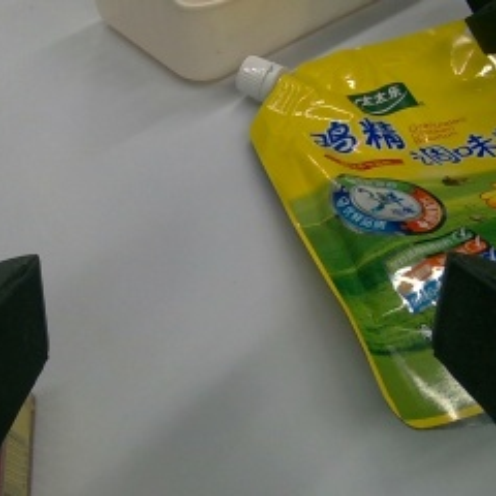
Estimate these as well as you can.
Hey, how wide's the cap at (257, 77)?
2.0 cm
What is the distance between the camera and the cap at (257, 77)?
22.9 cm
